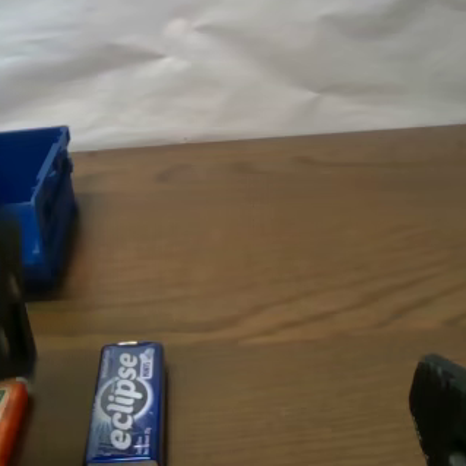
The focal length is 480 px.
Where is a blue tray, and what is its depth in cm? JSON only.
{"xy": [10, 180], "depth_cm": 48.7}
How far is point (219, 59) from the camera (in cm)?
55.5
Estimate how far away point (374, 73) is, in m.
0.581
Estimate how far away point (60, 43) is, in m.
0.536
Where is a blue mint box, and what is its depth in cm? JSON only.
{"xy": [127, 414], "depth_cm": 25.4}
